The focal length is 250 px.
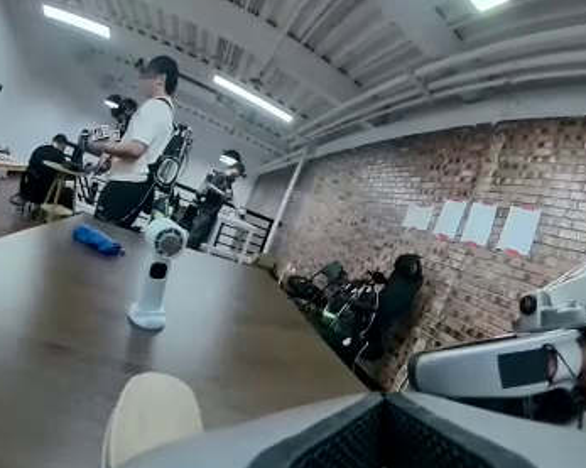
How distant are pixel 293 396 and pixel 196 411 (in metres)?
0.194

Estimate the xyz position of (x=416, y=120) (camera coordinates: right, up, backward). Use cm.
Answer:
(124.0, 125.6, -241.1)

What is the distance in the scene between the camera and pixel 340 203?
3.211 metres

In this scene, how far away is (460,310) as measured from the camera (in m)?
1.273

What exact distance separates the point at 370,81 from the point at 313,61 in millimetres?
741

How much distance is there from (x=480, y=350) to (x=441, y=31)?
2395 mm

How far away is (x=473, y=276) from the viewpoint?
1.269m

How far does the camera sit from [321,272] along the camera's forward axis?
110.29 inches

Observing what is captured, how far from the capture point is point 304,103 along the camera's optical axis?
4.144 metres

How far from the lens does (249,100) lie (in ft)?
12.137

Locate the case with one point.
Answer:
(154, 416)

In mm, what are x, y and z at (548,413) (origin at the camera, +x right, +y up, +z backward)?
(155, -117, -85)

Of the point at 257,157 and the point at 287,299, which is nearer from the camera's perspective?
the point at 287,299

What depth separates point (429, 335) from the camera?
140.5cm

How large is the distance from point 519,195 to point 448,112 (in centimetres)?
126.3

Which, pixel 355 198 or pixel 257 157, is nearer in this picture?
pixel 355 198

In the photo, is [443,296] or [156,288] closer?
[156,288]

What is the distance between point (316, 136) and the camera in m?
4.276
